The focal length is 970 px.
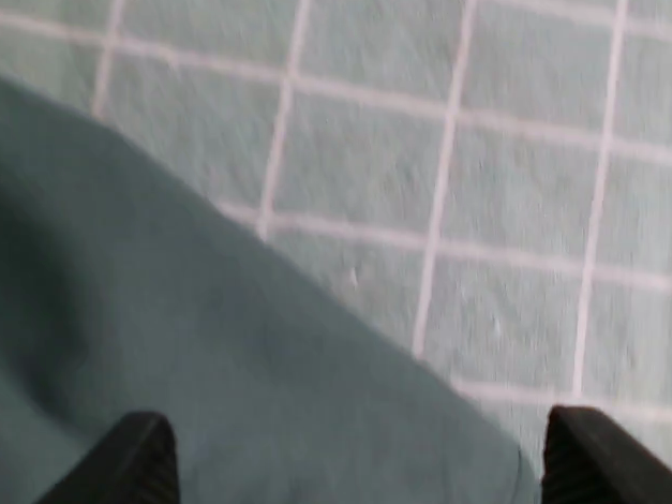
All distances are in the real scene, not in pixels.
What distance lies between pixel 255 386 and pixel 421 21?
0.109 metres

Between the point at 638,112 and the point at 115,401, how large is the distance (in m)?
0.167

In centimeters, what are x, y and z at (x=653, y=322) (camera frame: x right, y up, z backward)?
(9.1, -2.0, -28.0)

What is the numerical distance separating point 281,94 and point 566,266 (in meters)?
0.093

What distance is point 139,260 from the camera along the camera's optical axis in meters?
0.242

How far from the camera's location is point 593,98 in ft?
0.915

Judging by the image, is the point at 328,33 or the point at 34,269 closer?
the point at 34,269

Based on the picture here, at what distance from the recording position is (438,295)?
26.3cm

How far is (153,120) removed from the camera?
245 millimetres

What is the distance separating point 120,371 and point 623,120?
0.516 feet

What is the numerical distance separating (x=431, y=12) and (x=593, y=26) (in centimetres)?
5.0

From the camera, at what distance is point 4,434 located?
0.748 feet

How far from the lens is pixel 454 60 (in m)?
0.268

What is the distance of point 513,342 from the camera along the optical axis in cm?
26.8

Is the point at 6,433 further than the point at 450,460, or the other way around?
the point at 450,460

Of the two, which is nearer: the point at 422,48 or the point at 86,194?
the point at 86,194

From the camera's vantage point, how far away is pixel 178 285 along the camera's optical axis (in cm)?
24.4

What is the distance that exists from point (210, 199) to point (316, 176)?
2.9cm

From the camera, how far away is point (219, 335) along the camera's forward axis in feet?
0.807

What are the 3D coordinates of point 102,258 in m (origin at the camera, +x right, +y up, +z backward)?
(-0.058, -0.002, -0.240)

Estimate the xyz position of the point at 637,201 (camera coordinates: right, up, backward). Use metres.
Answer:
(0.087, 0.015, -0.280)
